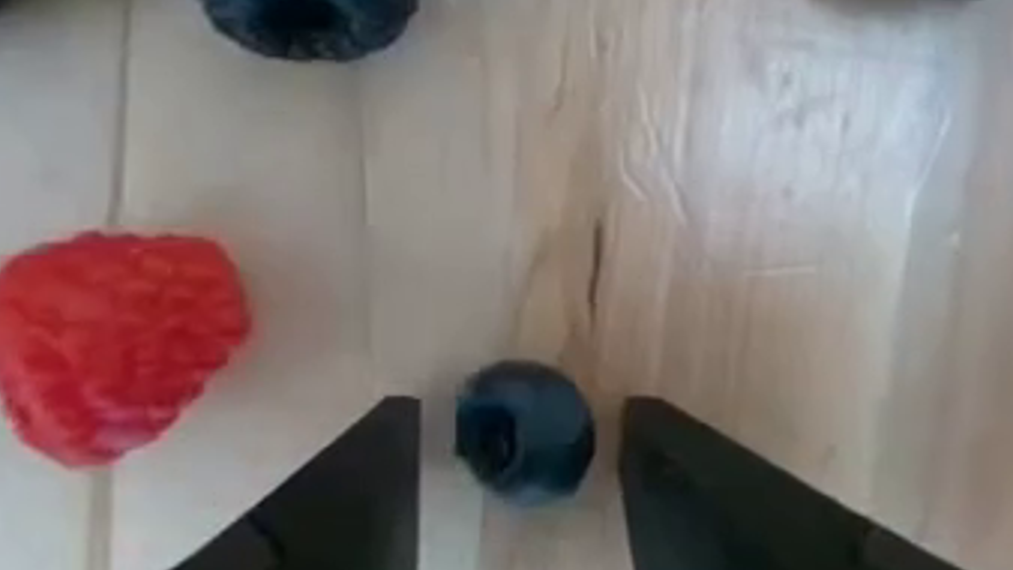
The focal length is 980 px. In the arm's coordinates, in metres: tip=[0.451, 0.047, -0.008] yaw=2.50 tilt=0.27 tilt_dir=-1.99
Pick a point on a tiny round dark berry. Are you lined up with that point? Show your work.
Tiny round dark berry: pixel (525, 430)
Where the gripper would land: (527, 438)
Error right in the picture: about 0.000 m
Error up in the picture: about 0.004 m
Picture right, in the arm's axes = (cos(yaw), sin(yaw)) = (cos(2.50), sin(2.50)) = (-0.801, 0.598)
Picture up, in the arm's axes = (-sin(yaw), cos(yaw)) = (-0.598, -0.801)
Move = error right * picture right + error up * picture up = 0.000 * (-0.801, 0.598) + 0.004 * (-0.598, -0.801) = (-0.002, -0.003) m
Target = tip + move = (0.451, 0.047) + (-0.002, -0.003) = (0.449, 0.044) m
Length of the move = sqrt((-0.002)^2 + (-0.003)^2) = 0.004 m
Lined up (within 0.02 m)? 0.004 < 0.02, so yes
